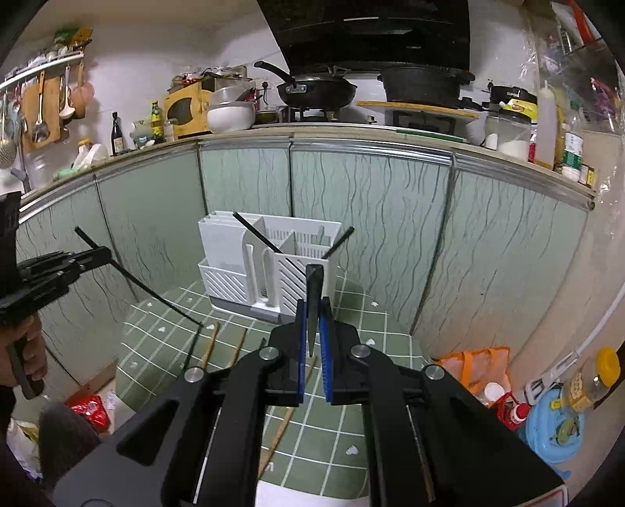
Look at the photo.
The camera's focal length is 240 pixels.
Q1. hey which is further back, the green checked table at (x=377, y=327) or the orange bag at (x=473, y=363)
A1. orange bag

Q2. quick q: the white utensil holder at (x=270, y=265) farther from cam than the spot at (x=240, y=142)?
A2. No

Q3. Depth estimate for the spot at (x=376, y=174), please. In mm, please. Leave out the unit.
A3. 573

Q4. Compute the norm of the vector from the white utensil holder at (x=270, y=265) to the green checked table at (x=377, y=327). In mm, please. Leave out the unit.
A4. 231

Q5. Is the gap between the camera and the spot at (x=432, y=75) smaller than 300 millimeters?
A5. No

Q6. Give the depth of the spot at (x=397, y=90) relative to the camera. In mm, please. Leave out the unit.
A6. 636

Q7. what is distance between the spot at (x=432, y=75) and the orange bag at (x=473, y=363)
In mm, please. Leave out the unit.
A7. 860

Q8. Estimate depth: the spot at (x=242, y=84). In mm, please. Leave out the unit.
A8. 1036

